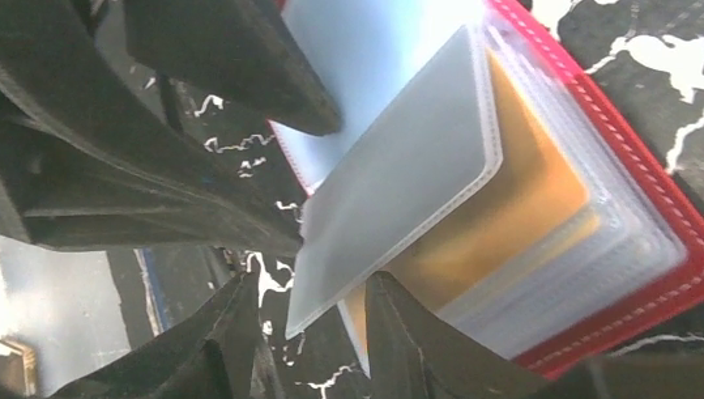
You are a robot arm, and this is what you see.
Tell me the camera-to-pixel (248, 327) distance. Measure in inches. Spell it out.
Five inches.
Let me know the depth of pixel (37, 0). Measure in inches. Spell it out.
Four inches.
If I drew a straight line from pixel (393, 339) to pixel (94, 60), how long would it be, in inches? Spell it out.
Three inches.
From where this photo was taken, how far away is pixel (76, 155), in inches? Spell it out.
Six inches.
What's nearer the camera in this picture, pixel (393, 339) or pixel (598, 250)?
Pixel (393, 339).
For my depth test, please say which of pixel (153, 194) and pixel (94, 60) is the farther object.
Pixel (153, 194).
